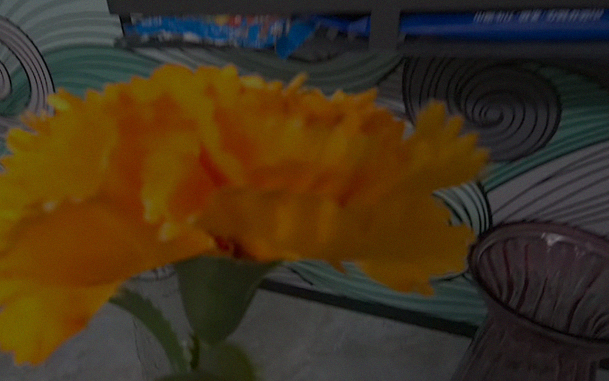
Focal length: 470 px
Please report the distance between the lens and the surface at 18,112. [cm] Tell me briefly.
About 61.1 cm.
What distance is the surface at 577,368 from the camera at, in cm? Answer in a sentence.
It's roughly 32.9 cm from the lens.
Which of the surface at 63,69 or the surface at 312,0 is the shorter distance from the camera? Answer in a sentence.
It's the surface at 312,0.
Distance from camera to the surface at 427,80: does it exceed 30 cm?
yes
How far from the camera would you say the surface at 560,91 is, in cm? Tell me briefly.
Looks like 46.5 cm.
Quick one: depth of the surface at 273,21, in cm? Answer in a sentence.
The camera is 30.6 cm from the surface at 273,21.
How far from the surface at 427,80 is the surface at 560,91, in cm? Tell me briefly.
Around 10.2 cm.
